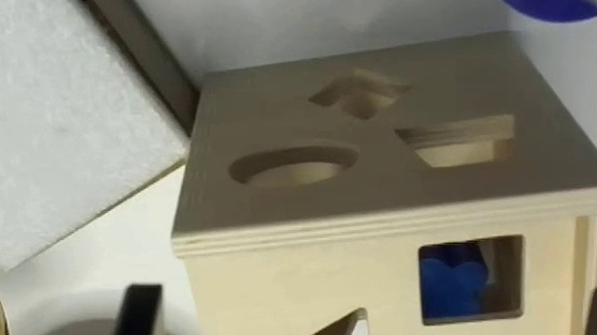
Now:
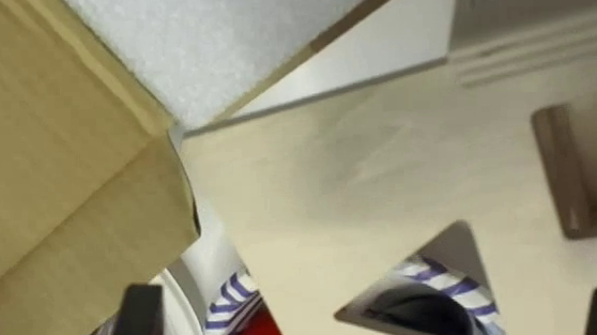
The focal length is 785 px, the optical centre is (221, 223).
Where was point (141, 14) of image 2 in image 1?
out of view
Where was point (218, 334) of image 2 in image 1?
out of view
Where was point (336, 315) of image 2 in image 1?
out of view
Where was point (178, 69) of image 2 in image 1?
out of view
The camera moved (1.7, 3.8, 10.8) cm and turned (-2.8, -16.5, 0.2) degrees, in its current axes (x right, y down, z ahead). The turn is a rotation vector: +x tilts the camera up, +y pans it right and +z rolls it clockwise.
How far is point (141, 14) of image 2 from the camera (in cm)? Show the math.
Same point in image 1: out of view, so can't triangulate
Estimated depth: about 27.1 cm
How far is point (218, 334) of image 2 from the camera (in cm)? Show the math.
Same point in image 1: out of view, so can't triangulate
Estimated depth: about 33.2 cm
